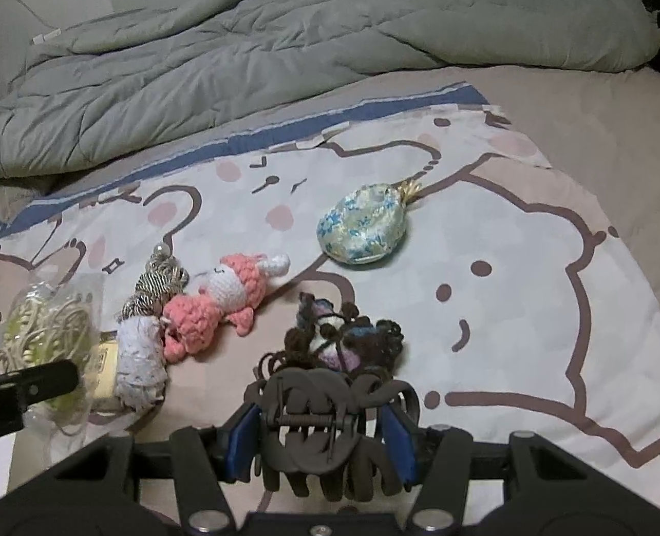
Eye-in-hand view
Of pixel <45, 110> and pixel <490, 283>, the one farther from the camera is pixel <45, 110>.
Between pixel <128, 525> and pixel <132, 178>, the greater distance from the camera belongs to pixel <132, 178>.
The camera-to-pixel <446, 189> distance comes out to 39.9 cm.
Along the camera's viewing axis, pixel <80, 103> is 60.1 cm out.
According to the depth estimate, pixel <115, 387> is 28.0 cm from the camera.
